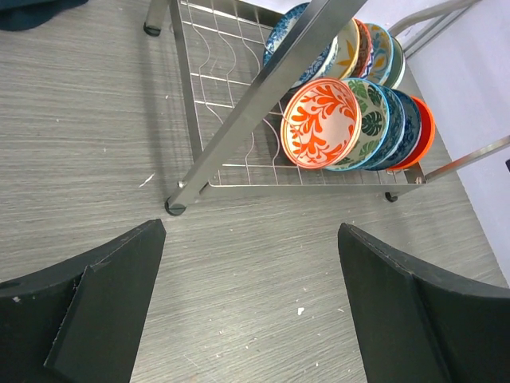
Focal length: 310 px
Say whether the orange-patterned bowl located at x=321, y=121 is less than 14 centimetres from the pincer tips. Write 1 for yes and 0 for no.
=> 0
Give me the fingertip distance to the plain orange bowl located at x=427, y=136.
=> Around 38.1 centimetres to the plain orange bowl located at x=427, y=136.
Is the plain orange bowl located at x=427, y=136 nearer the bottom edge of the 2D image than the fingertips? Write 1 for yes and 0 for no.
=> 0.
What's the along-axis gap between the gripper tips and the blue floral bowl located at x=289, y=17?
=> 39.4 centimetres more.
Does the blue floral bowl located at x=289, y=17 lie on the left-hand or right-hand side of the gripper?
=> Easy: right.
